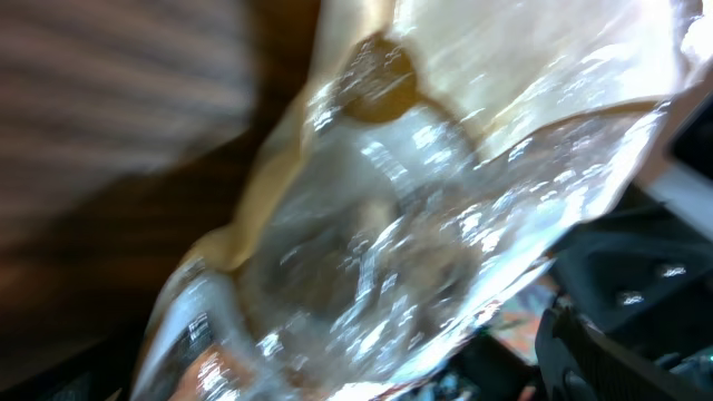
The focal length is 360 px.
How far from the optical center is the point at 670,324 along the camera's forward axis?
17.1 cm

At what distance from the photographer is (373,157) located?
9.3 centimetres

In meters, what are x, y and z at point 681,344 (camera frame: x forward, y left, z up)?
(0.169, -0.153, -0.068)

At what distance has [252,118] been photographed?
0.277 ft

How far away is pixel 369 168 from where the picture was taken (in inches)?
3.67

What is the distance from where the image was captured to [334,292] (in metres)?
0.10

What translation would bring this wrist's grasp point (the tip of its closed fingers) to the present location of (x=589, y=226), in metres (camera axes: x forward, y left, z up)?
(0.048, -0.094, 0.024)

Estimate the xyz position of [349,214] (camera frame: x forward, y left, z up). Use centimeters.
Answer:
(9.3, 0.2, -0.3)

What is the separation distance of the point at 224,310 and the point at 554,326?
79mm

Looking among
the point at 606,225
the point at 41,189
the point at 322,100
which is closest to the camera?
the point at 41,189

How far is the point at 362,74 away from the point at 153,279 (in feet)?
0.23

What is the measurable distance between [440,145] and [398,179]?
1.5 cm

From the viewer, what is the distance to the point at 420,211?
10.0cm

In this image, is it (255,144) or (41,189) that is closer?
(41,189)

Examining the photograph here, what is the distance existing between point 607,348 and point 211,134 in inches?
3.66

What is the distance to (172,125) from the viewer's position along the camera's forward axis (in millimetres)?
72

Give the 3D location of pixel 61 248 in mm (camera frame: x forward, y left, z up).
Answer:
(69, 57, -9)

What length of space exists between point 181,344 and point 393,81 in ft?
0.27

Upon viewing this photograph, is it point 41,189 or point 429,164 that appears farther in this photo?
point 429,164

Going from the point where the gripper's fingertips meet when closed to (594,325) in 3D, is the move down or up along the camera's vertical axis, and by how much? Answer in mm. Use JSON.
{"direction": "down", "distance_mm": 29}

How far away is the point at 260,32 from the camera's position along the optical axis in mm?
75

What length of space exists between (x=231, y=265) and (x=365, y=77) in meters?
0.06

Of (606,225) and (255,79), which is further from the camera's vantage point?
(606,225)

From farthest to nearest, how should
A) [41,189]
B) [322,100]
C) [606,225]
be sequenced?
[606,225] > [322,100] > [41,189]

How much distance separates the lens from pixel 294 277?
3.63 inches

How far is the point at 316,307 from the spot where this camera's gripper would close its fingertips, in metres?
0.01

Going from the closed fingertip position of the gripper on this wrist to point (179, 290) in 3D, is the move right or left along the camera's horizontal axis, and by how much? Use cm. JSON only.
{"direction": "left", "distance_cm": 3.9}
